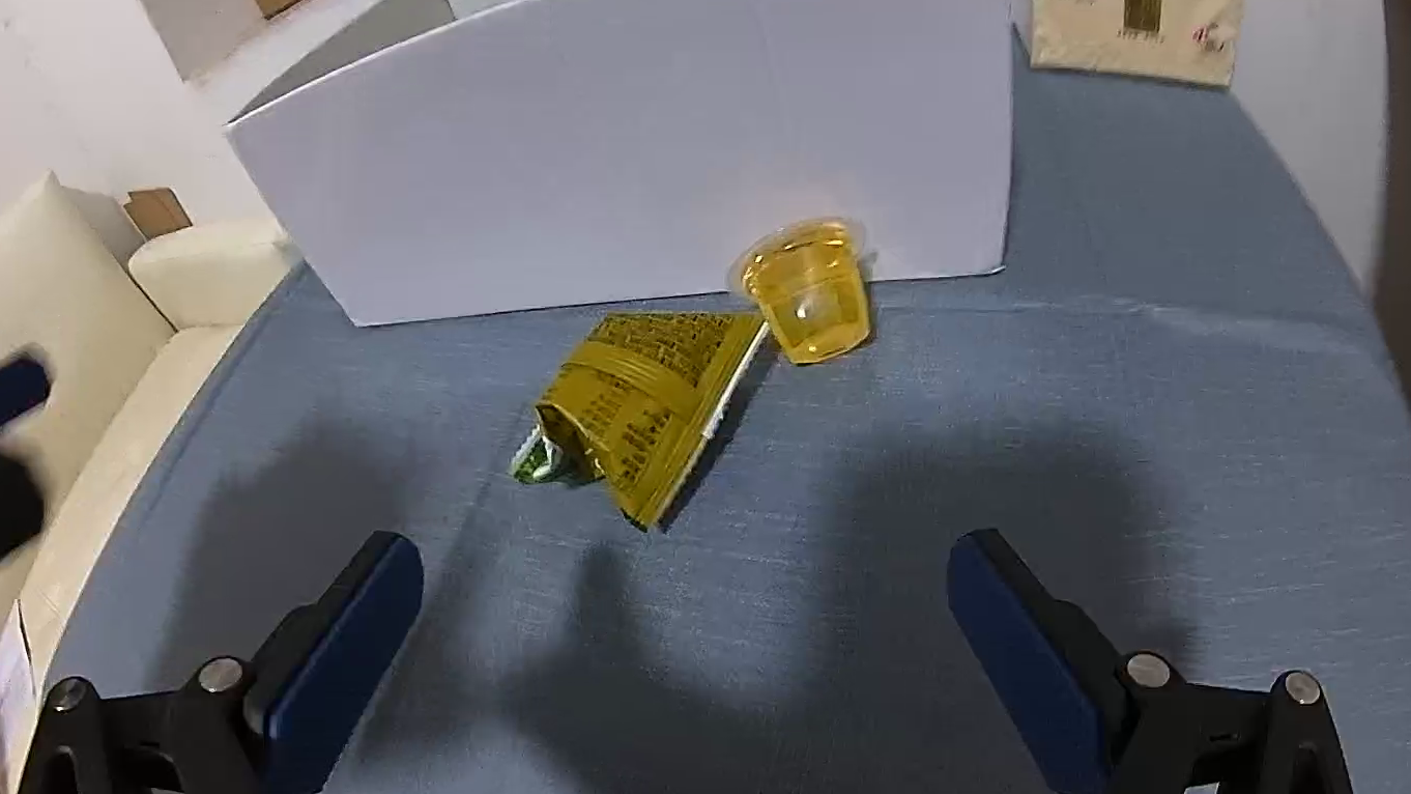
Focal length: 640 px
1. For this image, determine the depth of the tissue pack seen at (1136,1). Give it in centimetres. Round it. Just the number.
23
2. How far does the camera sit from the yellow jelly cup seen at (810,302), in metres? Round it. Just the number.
0.19
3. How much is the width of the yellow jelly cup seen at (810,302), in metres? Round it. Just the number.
0.04
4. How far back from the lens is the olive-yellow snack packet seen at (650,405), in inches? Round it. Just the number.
7
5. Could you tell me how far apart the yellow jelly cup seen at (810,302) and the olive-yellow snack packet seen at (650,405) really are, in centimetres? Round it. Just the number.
6
